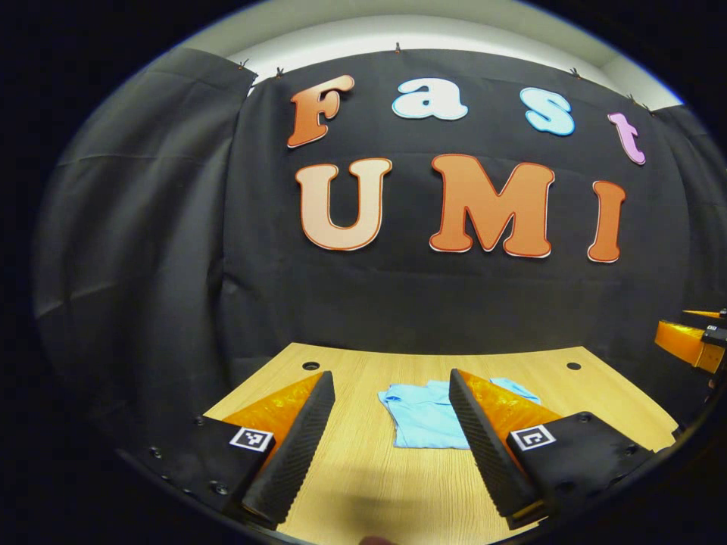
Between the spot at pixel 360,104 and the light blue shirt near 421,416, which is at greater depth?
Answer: spot at pixel 360,104
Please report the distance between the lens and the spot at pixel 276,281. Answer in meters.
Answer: 0.822
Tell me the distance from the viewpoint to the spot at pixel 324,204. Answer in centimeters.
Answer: 74.2
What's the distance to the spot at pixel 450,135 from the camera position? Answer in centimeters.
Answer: 60.4
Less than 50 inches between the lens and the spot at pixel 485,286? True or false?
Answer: true
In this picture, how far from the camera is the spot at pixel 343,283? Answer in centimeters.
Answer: 76.6
